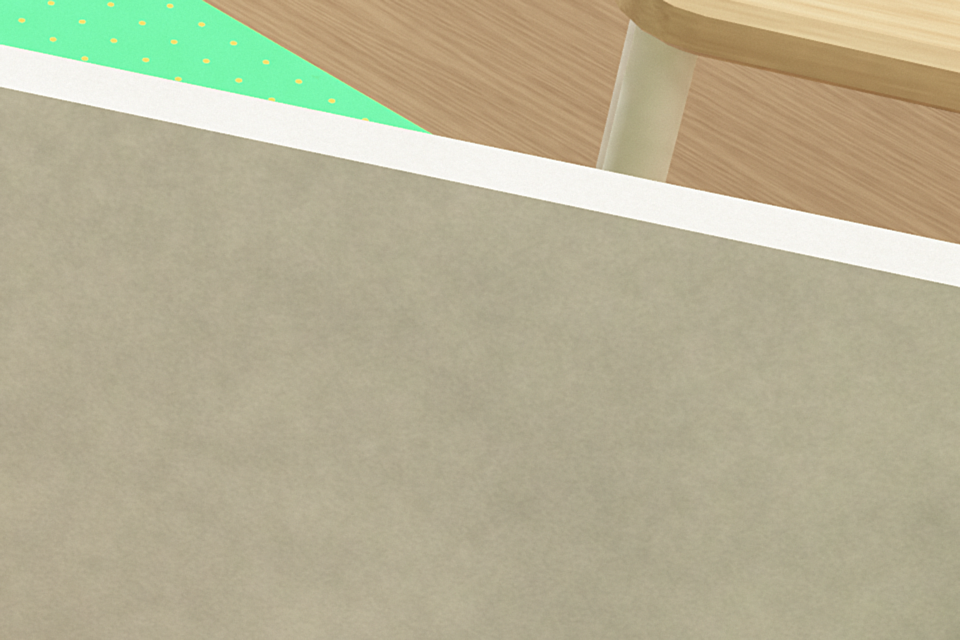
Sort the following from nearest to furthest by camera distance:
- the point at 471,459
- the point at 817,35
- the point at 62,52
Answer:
the point at 471,459 → the point at 62,52 → the point at 817,35

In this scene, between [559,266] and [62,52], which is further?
[62,52]

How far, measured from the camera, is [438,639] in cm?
34.0

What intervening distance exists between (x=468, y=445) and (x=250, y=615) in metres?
0.048

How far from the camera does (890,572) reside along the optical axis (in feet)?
1.045

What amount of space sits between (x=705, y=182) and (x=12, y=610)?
1.331 metres

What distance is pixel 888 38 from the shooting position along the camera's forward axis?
1.004m

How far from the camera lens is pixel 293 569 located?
33.5 cm

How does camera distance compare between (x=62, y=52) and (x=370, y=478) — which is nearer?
(x=370, y=478)

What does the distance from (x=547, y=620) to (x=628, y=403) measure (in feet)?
0.139

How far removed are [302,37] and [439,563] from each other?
4.591ft

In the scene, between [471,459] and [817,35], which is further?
[817,35]

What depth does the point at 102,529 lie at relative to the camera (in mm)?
335

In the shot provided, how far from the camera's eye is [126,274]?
0.996ft

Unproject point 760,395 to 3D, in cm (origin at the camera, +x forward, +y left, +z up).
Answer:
(30.2, -3.4, -0.9)

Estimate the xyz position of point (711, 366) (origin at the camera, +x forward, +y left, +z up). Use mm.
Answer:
(300, -28, -6)

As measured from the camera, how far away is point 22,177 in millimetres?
296

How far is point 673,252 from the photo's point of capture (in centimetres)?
28.9

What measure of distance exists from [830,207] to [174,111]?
1395mm

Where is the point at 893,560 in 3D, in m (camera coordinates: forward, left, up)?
(0.317, -0.052, -0.030)

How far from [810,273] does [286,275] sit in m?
0.062

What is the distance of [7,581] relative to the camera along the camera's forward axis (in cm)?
34.5

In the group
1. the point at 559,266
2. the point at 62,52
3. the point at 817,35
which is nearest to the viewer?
the point at 559,266
